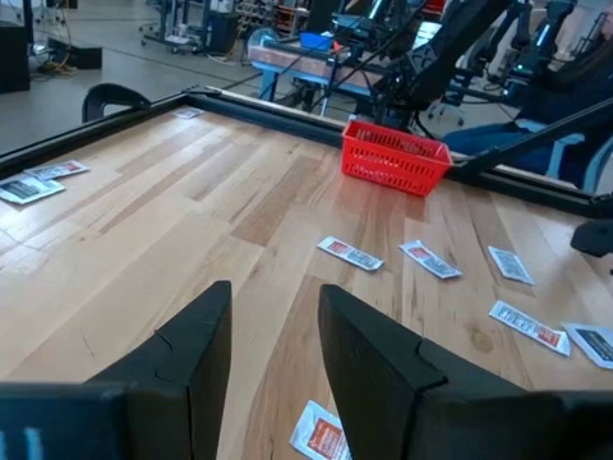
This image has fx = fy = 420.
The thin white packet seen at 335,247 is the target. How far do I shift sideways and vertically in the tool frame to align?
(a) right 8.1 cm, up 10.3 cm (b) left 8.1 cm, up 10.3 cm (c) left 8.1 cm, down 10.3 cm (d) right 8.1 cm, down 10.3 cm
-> (d)
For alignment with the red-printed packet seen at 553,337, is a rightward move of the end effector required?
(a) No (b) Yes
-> (b)
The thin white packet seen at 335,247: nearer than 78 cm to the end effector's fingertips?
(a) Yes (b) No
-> (a)
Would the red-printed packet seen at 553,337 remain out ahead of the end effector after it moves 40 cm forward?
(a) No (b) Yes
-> (a)
